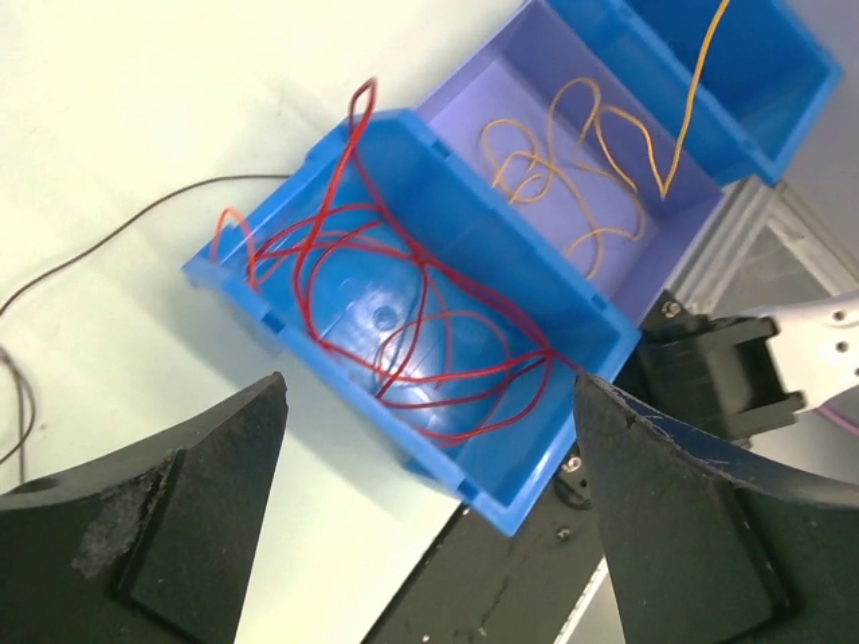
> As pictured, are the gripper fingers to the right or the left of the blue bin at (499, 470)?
left
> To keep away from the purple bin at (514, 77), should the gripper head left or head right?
left
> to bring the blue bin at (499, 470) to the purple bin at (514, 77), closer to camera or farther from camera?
farther
